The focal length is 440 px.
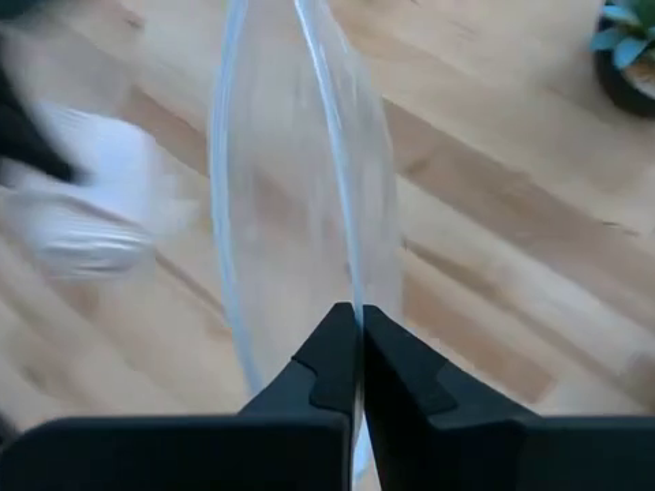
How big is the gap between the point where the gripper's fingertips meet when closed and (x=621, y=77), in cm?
24.6

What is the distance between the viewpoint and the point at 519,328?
31.6 centimetres

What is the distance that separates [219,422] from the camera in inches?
1.37

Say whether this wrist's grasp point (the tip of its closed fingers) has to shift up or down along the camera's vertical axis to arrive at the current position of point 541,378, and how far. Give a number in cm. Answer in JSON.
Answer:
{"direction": "down", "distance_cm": 7.4}

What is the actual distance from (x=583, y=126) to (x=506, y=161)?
0.178 feet

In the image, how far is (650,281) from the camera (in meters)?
0.297

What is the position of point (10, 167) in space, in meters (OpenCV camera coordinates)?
(-0.165, -0.041, 0.224)

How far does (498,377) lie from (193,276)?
0.256m

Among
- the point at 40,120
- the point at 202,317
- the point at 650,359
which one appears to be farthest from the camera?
the point at 202,317

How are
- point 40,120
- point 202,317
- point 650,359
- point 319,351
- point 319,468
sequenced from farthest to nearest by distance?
point 202,317 → point 650,359 → point 40,120 → point 319,351 → point 319,468

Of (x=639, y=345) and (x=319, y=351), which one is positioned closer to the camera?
(x=319, y=351)

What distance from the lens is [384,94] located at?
1.121 ft

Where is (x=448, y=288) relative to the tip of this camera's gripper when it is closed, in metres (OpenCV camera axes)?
(0.081, 0.013, 0.219)

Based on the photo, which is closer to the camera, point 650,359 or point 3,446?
point 650,359

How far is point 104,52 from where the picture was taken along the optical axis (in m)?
0.405

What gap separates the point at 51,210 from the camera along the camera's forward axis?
0.808 feet

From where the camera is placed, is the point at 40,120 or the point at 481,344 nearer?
the point at 40,120

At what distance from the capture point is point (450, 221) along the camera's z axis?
329mm

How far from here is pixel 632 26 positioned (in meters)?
0.225

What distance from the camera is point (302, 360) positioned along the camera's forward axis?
7.5 centimetres

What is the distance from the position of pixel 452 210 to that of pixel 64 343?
0.371 m

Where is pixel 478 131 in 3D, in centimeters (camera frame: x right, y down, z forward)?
(11.0, -8.3, 32.5)

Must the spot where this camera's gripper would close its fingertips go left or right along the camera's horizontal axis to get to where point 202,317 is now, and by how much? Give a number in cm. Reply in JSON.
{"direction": "left", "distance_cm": 11.5}

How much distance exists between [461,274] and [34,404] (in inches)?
16.35

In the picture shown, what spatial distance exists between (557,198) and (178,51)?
0.333 metres

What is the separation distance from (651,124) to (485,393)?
320 mm

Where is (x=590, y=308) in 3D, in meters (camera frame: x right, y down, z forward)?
(0.180, 0.044, 0.305)
